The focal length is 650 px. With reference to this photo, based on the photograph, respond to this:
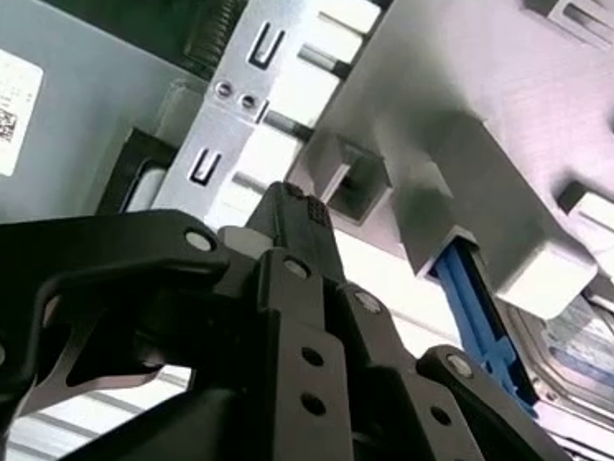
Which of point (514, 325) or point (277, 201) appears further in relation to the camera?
point (514, 325)

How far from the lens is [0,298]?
7.9cm

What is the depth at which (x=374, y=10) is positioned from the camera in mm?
334

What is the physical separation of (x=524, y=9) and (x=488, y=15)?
0.67 inches

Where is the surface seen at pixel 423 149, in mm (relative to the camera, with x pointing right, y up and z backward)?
(63, 44, -367)

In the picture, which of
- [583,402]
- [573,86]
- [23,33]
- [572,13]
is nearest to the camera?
[23,33]

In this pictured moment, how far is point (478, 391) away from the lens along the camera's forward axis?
116 mm

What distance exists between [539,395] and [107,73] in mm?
195

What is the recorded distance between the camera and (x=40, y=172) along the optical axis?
197mm

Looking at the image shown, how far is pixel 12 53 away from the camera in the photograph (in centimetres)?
18.0

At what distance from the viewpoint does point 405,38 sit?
338mm

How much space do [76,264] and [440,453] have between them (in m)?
0.057

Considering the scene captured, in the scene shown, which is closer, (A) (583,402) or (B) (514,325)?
(A) (583,402)

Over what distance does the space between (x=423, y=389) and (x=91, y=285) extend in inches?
2.07

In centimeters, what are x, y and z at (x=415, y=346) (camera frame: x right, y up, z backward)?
(7.2, -7.8, -44.2)

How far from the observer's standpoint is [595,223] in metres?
0.383

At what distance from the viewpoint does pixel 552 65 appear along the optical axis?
348mm

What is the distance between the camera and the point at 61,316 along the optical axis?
0.093m

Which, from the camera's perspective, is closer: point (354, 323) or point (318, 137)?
point (354, 323)

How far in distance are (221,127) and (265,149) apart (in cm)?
18.9

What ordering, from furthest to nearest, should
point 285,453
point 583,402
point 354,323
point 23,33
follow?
point 583,402, point 23,33, point 354,323, point 285,453

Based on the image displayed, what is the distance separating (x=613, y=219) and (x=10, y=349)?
0.372 meters

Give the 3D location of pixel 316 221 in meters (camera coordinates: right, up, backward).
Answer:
(0.002, 0.002, -0.154)
